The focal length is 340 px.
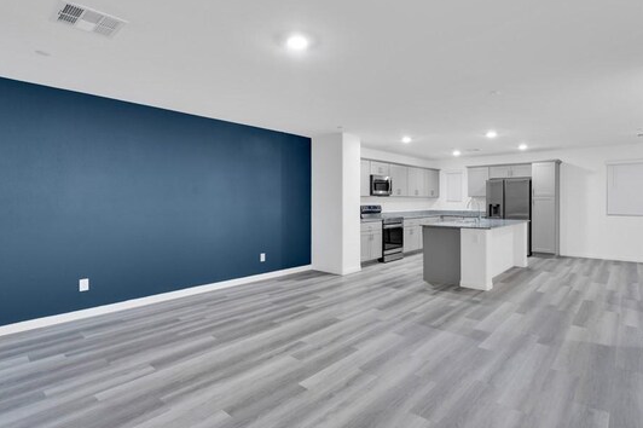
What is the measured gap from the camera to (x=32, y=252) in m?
3.60

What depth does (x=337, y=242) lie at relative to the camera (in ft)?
20.1

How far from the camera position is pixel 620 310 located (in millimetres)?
4026

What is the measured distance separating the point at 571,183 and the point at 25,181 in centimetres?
977

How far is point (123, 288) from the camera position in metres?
4.27

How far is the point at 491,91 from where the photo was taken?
3.71 meters

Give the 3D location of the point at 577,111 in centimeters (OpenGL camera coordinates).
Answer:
(347, 139, -453)

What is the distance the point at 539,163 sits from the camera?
7823 mm

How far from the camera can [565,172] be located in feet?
25.8

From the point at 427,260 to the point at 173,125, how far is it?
4.26m

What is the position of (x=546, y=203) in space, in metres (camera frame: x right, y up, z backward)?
(5.16, 0.24, -7.74)

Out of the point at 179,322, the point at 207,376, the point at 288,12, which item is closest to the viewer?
the point at 288,12

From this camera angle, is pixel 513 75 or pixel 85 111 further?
pixel 85 111

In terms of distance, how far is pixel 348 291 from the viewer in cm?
492

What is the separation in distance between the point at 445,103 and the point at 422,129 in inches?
62.1

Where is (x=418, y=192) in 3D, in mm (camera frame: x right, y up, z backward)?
(2561, 563, -8932)

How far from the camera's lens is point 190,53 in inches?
110

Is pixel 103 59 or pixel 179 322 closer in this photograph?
pixel 103 59

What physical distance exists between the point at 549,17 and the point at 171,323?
4.28 m

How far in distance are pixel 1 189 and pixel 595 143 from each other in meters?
9.65

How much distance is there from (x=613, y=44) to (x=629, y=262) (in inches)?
255

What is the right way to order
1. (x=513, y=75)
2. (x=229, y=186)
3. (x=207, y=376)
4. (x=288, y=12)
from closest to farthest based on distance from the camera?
1. (x=288, y=12)
2. (x=207, y=376)
3. (x=513, y=75)
4. (x=229, y=186)

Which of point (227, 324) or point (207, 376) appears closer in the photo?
point (207, 376)
